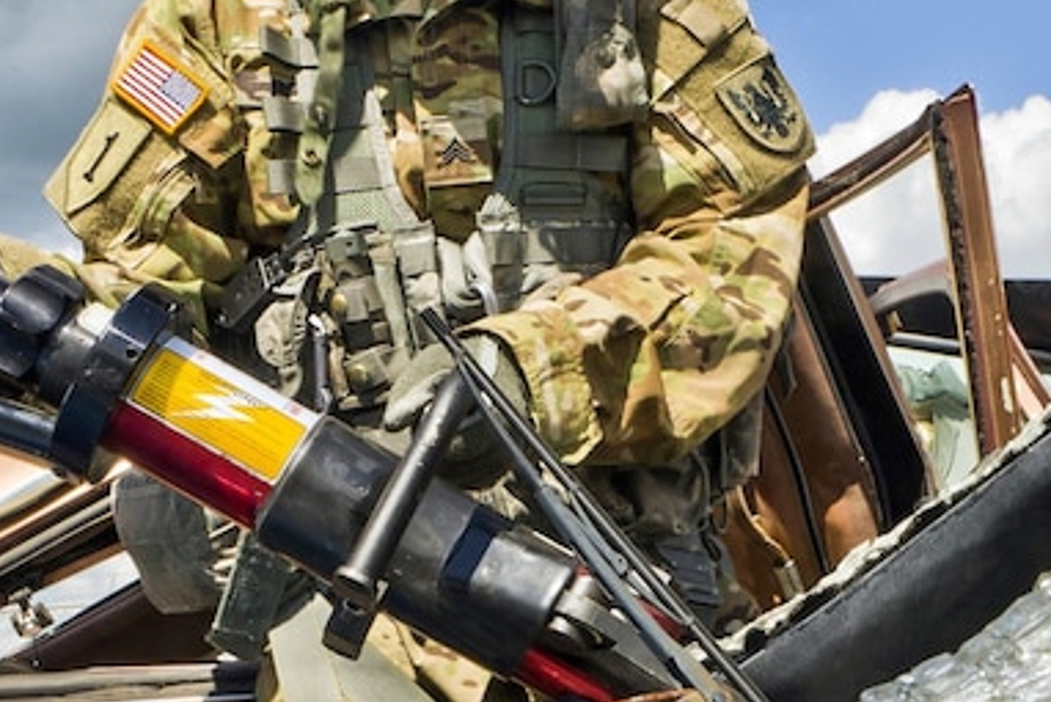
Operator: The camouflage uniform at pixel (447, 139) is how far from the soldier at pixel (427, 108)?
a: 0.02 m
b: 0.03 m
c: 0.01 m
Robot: b
